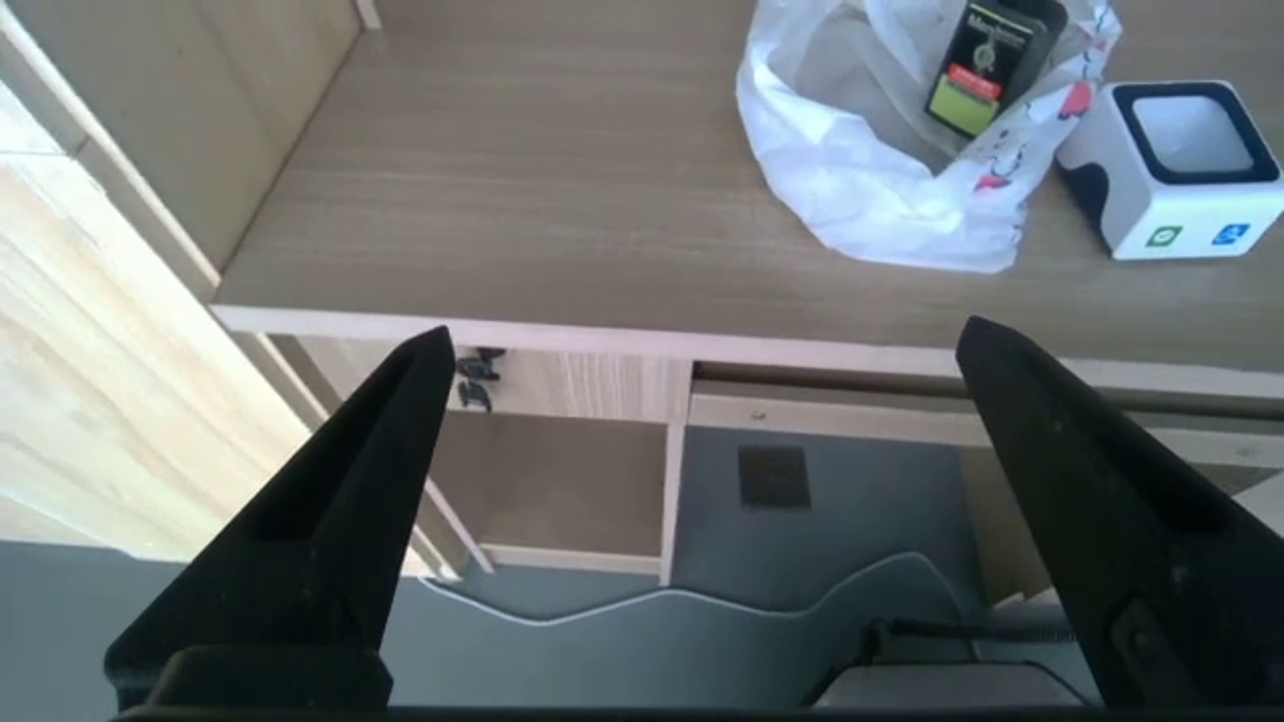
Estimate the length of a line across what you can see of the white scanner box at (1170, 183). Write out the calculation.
Real size ~ 11.9 cm
Edge pixels: (1167, 83), (1173, 257)
Size in pixels = sqrt((1173 - 1167)**2 + (257 - 83)**2) = 174 px
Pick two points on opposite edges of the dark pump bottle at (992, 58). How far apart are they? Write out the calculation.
Real size ~ 6.4 cm
Edge pixels: (953, 37), (1034, 81)
Size in pixels = sqrt((1034 - 953)**2 + (81 - 37)**2) = 92 px
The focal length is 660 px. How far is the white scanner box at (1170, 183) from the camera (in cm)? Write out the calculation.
Distance from the camera = focal length * real size / size in pixels = 660 * 11.9 / 174 = 45.1 cm
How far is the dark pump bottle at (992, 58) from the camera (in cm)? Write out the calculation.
Distance from the camera = focal length * real size / size in pixels = 660 * 6.4 / 92 = 45.9 cm
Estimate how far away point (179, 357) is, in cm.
48.4
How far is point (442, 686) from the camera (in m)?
0.95
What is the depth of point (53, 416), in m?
0.59
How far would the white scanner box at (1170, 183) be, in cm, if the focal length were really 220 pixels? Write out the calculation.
Distance from the camera = focal length * real size / size in pixels = 220 * 11.9 / 174 = 15.0 cm
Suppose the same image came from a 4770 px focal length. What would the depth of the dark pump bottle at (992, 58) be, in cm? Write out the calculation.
Distance from the camera = focal length * real size / size in pixels = 4770 * 6.4 / 92 = 331.8 cm
